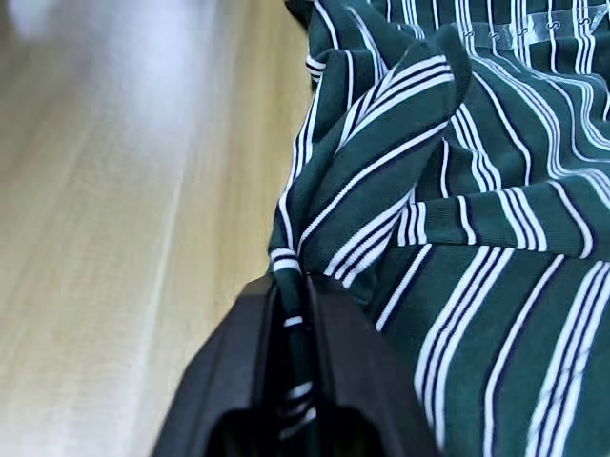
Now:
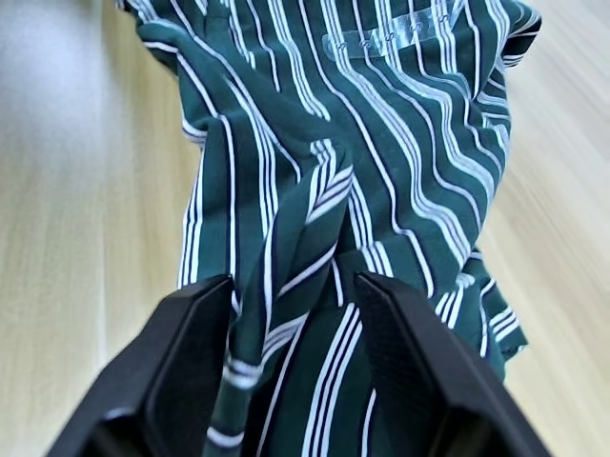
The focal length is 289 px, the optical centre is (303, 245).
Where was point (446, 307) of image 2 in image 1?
[593, 281]
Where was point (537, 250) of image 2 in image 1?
out of view
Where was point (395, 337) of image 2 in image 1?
on the gripper
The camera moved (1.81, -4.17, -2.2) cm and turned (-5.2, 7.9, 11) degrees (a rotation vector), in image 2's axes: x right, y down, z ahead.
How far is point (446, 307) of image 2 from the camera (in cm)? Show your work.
Same point in image 1: (593, 281)
Lens distortion: small
With the camera's turn undone = (593, 281) rotated by (5.2, -7.9, -11) degrees = (522, 206)
Shift in y = 206 − 307 = -101 px
Pixels from centre = 206 − 245 = -39 px
Depth = (focal length × move down − pixels from centre × move ahead) / shift = (289 × (-4.17) − (-39) × (-2.2)) / (-101) = (-1205.13 − 85.8) / (-101) = -1290.93 / (-101) = 12.8 cm
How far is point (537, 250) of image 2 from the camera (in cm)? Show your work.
Same point in image 1: out of view, so can't triangulate
Depth ≈ 17.3 cm
